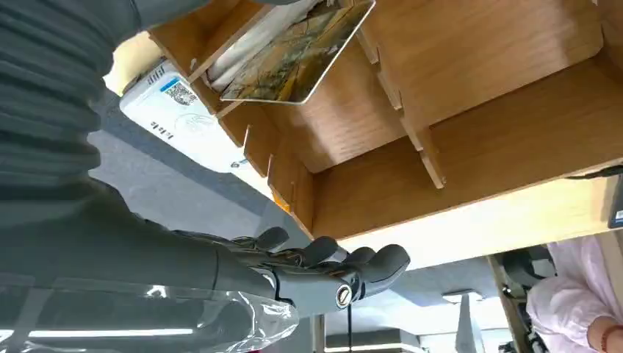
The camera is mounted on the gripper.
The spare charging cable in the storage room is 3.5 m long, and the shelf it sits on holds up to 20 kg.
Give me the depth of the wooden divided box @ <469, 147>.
20.0 centimeters
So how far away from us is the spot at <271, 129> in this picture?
24.7 centimeters
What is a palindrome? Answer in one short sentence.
A palindrome is a word or phrase that reads the same forwards and backwards.
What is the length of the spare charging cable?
3.5 m
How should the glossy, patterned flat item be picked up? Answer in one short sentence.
Grip it gently by its edges so it doesn't get bent or smudged.
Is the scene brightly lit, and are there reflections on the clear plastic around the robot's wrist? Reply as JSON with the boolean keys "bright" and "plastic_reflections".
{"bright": true, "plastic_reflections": true}
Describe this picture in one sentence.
A dark robotic hand reaches beside a wooden tray with dividers that holds a glossy patterned card-like item, with a white device, a grey floor and a person in pale pink clothing also in view.
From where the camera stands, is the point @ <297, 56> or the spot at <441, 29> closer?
the point @ <297, 56>
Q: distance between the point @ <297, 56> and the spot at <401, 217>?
12.2 centimeters
